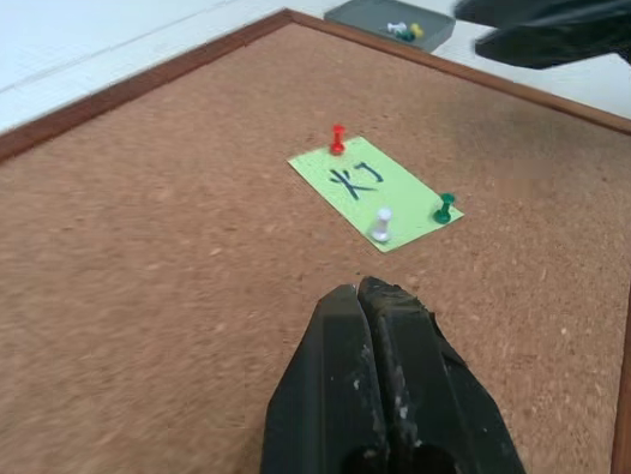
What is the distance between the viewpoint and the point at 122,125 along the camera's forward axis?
0.803 feet

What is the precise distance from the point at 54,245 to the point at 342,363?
15.3 centimetres

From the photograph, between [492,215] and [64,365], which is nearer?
[64,365]

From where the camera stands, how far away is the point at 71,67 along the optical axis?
1.032ft

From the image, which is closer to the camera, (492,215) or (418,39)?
(492,215)

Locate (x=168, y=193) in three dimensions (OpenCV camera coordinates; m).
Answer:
(-0.064, -0.019, 0.208)

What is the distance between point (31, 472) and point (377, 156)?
7.63 inches

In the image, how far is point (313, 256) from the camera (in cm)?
18.9

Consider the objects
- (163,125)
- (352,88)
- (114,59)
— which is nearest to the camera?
(163,125)

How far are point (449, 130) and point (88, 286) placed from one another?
20.8 cm

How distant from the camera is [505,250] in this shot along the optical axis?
203 mm

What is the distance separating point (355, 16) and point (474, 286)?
0.316 metres

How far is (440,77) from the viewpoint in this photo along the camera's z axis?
1.080 ft

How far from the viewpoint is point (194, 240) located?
0.619 ft

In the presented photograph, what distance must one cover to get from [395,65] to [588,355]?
9.47 inches

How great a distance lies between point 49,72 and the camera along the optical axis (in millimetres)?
307

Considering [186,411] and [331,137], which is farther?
[331,137]

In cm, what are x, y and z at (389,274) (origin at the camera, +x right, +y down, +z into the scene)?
(2.9, 1.5, 18.5)

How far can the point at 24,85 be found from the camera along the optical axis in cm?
29.1

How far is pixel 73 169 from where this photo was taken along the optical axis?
214 millimetres

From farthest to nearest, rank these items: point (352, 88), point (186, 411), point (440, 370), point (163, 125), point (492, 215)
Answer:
point (352, 88), point (163, 125), point (492, 215), point (186, 411), point (440, 370)

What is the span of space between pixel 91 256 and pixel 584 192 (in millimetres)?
234

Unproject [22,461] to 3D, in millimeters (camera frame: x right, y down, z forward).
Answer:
(-77, 59, 121)
